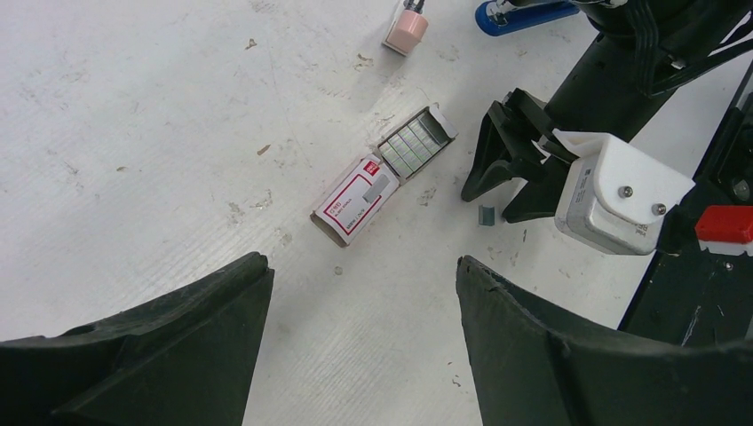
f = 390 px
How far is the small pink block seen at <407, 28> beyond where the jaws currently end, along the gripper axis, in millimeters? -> 208 millimeters.
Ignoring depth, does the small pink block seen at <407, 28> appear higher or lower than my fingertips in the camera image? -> Higher.
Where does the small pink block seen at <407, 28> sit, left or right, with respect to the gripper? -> Right.
